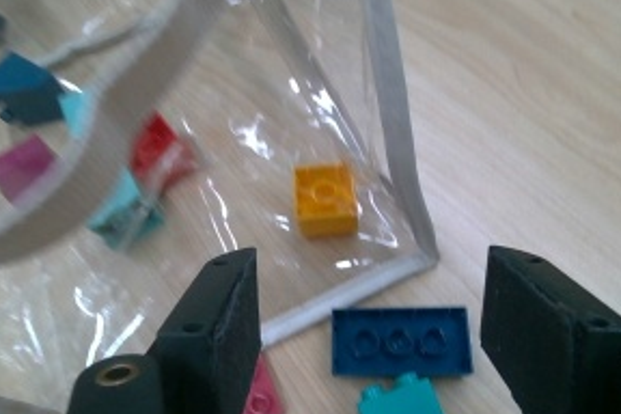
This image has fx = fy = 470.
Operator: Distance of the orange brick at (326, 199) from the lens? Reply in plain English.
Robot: The range from the camera to the orange brick at (326, 199) is 23.7 centimeters.
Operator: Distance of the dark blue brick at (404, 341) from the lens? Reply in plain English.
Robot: The dark blue brick at (404, 341) is at a depth of 22.0 centimeters.
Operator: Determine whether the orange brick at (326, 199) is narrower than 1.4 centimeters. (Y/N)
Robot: N
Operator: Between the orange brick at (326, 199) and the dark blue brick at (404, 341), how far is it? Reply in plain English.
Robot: Going straight from the dark blue brick at (404, 341) to the orange brick at (326, 199) covers 7.9 centimeters.
